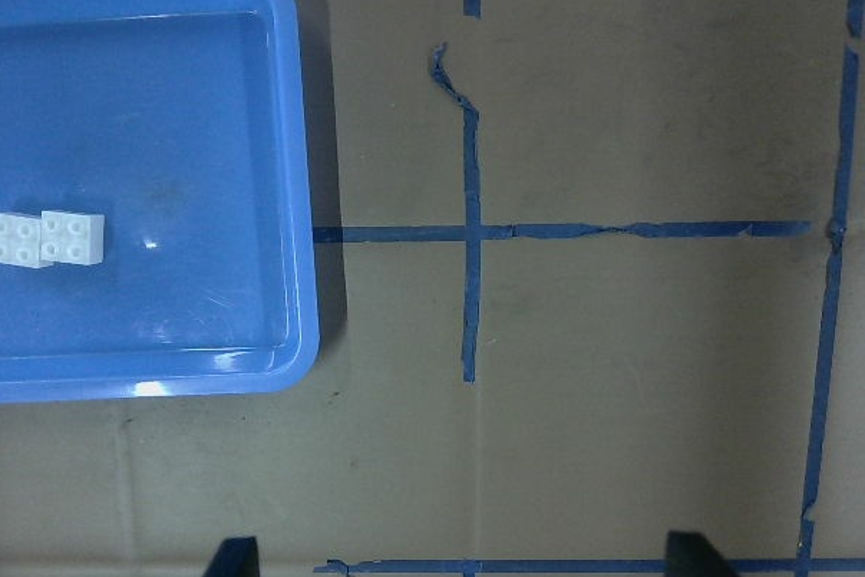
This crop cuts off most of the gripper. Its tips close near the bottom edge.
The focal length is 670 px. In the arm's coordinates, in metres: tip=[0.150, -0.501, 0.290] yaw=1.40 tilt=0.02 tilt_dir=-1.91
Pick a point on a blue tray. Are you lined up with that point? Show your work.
Blue tray: pixel (124, 92)
Spot straight below the gripper: (438, 347)
Gap right in the picture ~ -0.198 m
Gap up in the picture ~ 0.173 m
Picture right, in the arm's axes = (cos(yaw), sin(yaw)) = (cos(1.40), sin(1.40)) = (0.170, 0.985)
Picture up, in the arm's axes = (-sin(yaw), cos(yaw)) = (-0.985, 0.170)
Move = gap right * picture right + gap up * picture up = -0.198 * (0.170, 0.985) + 0.173 * (-0.985, 0.170) = (-0.204, -0.166) m
Target = tip + move = (0.150, -0.501) + (-0.204, -0.166) = (-0.054, -0.667) m
Length of the move = sqrt((-0.204)**2 + (-0.166)**2) = 0.263 m
Lined up (within 0.02 m)? 0.263 >= 0.02, so no
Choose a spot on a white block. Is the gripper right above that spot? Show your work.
White block: pixel (72, 236)
Spot straight below the gripper: (438, 347)
Gap right in the picture ~ -0.233 m
Gap up in the picture ~ 0.082 m
Picture right, in the arm's axes = (cos(yaw), sin(yaw)) = (cos(1.40), sin(1.40)) = (0.170, 0.985)
Picture up, in the arm's axes = (-sin(yaw), cos(yaw)) = (-0.985, 0.170)
Move = gap right * picture right + gap up * picture up = -0.233 * (0.170, 0.985) + 0.082 * (-0.985, 0.170) = (-0.120, -0.216) m
Target = tip + move = (0.150, -0.501) + (-0.120, -0.216) = (0.030, -0.717) m
Length of the move = sqrt((-0.120)**2 + (-0.216)**2) = 0.247 m
Lined up (within 0.02 m)? 0.247 >= 0.02, so no
